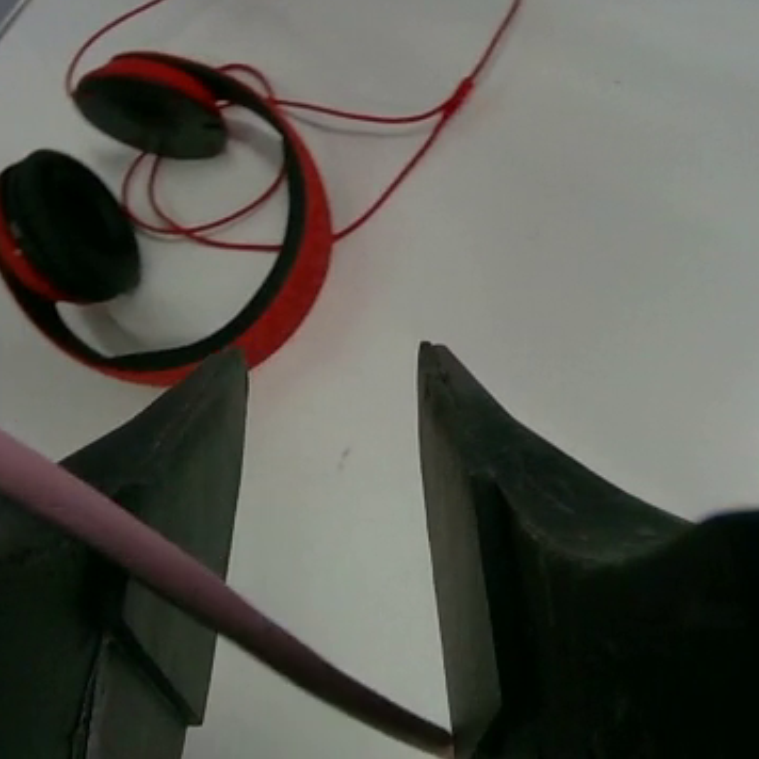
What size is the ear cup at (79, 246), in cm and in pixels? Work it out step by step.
Actual span ≈ 8.3 cm
Edge pixels: (24, 160), (111, 296)
Span in the image = √((111 - 24)² + (296 - 160)²) = 161 px
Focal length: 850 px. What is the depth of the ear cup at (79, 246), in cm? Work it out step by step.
Distance = focal length × actual span / span in the image = 850 × 8.3 / 161 = 43.8 cm
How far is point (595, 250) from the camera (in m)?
0.39
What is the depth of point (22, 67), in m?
0.60
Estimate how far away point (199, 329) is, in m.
0.45
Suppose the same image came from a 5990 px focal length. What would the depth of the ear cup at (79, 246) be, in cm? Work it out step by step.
Distance = focal length × actual span / span in the image = 5990 × 8.3 / 161 = 308.8 cm
